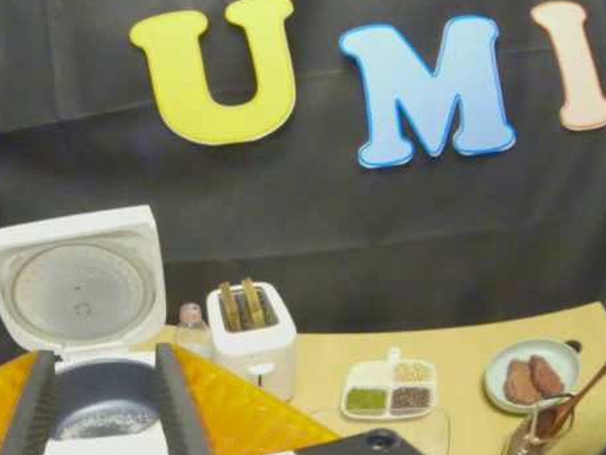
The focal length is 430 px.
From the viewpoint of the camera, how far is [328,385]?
753 mm

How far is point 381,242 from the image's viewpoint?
37.79 inches

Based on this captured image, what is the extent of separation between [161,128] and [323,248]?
481mm

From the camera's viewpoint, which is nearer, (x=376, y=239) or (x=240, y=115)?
(x=240, y=115)

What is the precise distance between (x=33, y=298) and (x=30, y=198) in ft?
1.803

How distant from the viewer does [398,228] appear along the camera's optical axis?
0.945 metres

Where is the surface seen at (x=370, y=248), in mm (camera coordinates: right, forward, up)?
(160, 967, -56)

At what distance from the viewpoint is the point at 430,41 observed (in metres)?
0.769

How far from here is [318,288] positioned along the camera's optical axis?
1.003 meters

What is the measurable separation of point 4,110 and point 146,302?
761 millimetres

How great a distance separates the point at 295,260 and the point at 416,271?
0.971 ft

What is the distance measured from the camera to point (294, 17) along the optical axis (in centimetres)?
79.0

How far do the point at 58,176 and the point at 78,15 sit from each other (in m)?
0.479

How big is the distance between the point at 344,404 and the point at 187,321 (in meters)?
0.328

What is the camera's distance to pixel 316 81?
83.4 cm

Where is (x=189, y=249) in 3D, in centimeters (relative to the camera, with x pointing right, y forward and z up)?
(-26.6, 96.8, -6.1)

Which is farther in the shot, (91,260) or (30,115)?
(30,115)

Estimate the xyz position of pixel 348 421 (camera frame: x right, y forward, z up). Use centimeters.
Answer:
(11.7, 65.6, -36.2)

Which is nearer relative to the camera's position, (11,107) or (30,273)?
(30,273)

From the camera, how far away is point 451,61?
30.85 inches

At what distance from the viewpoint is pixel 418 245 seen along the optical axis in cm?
95.6

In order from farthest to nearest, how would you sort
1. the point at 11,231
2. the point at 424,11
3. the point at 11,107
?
the point at 11,107 > the point at 424,11 > the point at 11,231

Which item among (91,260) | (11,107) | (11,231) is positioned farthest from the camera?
(11,107)
